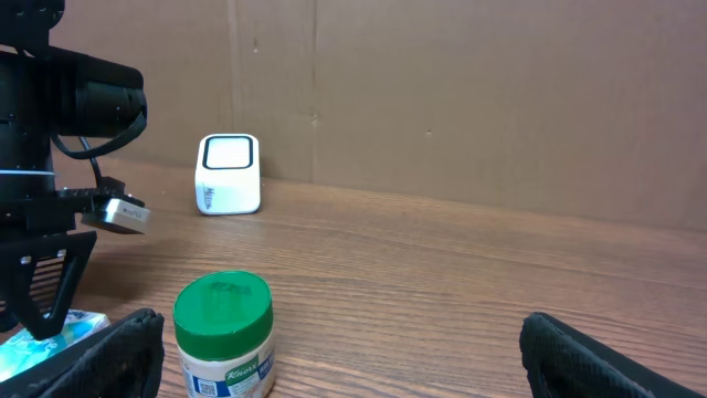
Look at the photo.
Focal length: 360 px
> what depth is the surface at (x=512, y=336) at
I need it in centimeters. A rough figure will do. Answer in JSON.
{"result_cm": 35}
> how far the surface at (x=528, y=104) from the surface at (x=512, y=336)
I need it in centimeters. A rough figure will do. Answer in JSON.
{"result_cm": 36}
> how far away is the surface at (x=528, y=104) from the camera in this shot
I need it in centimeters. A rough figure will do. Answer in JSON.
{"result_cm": 54}
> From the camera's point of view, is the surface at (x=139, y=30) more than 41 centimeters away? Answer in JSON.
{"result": true}
